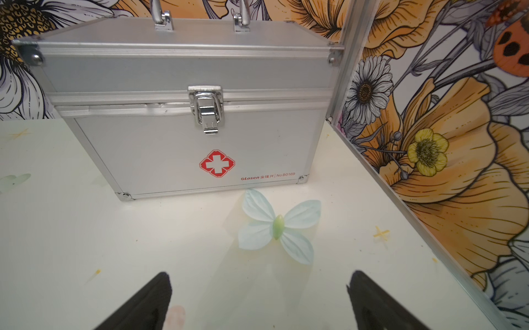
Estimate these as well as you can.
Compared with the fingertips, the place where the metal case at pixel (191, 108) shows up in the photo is higher.
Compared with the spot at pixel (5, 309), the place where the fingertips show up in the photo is higher.
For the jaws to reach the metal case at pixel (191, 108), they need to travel 0.065 metres left, 0.061 metres up and 0.116 metres forward.
